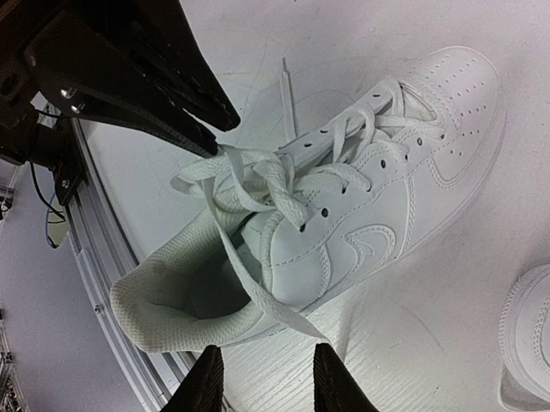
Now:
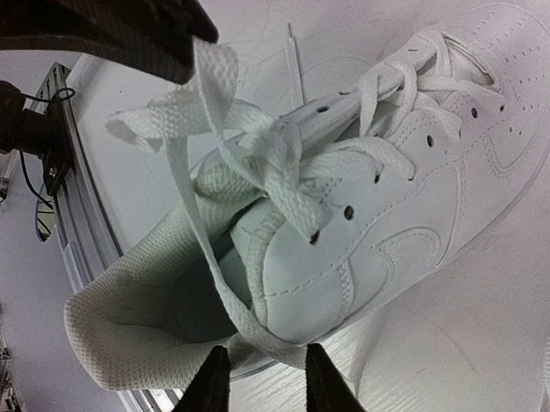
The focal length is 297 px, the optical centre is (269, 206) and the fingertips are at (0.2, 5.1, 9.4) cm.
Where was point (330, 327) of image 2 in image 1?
[318, 295]
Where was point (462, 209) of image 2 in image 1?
[412, 211]
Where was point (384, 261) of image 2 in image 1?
[351, 247]
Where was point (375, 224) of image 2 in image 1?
[343, 220]
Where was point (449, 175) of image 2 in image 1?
[399, 187]
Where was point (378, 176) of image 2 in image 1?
[344, 189]
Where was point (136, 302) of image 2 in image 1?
[166, 286]
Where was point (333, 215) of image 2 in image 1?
[314, 214]
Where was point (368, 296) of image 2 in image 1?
[342, 274]
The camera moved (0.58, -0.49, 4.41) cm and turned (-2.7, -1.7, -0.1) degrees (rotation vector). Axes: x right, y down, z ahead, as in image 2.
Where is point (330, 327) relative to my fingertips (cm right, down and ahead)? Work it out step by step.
In image 1: (318, 295)
Lens distortion: small
With the camera's turn undone = (318, 295) rotated by (2.7, 1.7, 0.1) degrees = (326, 280)
Shift in y = 280 − 327 = -47 px
Pixels from centre = 280 − 206 = 74 px
Depth = (focal length × move down − pixels from centre × move ahead) ÷ shift = (297 × (-0.49) − 74 × 4.41) ÷ (-47) = (-145.53 − 326.34) ÷ (-47) = -471.87 ÷ (-47) = 10.0 cm
Right of the camera ≈ 2.2 cm
Down from the camera ≈ 4.4 cm
Offset = (right, down, depth) − fingertips = (2.2, 4.4, 10.0) − (0.2, 5.1, 9.4) = (2.0, -0.7, 0.6) cm
Between the fingers? maybe
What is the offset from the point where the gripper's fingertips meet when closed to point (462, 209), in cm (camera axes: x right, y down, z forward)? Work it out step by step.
In image 1: (412, 211)
Lens distortion: too large to triangulate
Depth by eye ≈ 9.6 cm
Right of the camera ≈ 7.3 cm
Down from the camera ≈ 0.1 cm
Offset = (right, down, depth) − fingertips = (7.3, 0.1, 9.6) − (0.2, 5.1, 9.4) = (7.1, -5.0, 0.2) cm
Between the fingers? no
